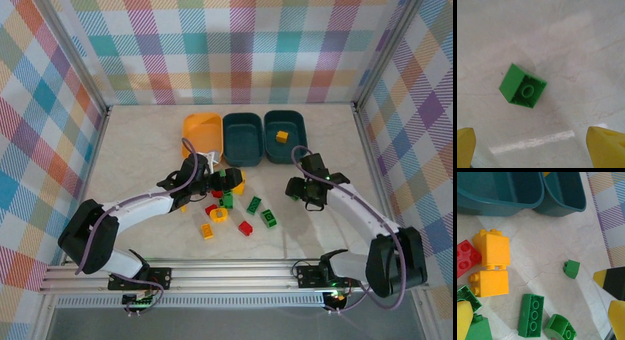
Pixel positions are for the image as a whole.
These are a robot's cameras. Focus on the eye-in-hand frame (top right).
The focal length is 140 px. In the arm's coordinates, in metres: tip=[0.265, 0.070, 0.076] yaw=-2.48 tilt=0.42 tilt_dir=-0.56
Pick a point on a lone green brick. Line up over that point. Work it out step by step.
Lone green brick: at (522, 86)
Where the gripper would land: (539, 107)
Error right in the image ≈ -0.014 m
Error up in the image ≈ 0.026 m
Image right, in the arm's axes = (cos(yaw), sin(yaw)) = (cos(-2.48), sin(-2.48)) = (-0.789, -0.614)
Image up, in the arm's axes = (-sin(yaw), cos(yaw)) = (0.614, -0.789)
Move = error right × image right + error up × image up = -0.014 × (-0.789, -0.614) + 0.026 × (0.614, -0.789) = (0.027, -0.012) m
Target = tip + move = (0.265, 0.070) + (0.027, -0.012) = (0.292, 0.058) m
Distance to move = √(0.027² + (-0.012)²) = 0.030 m
Lined up before the move (within 0.02 m)? 0.030 ≥ 0.02, so no
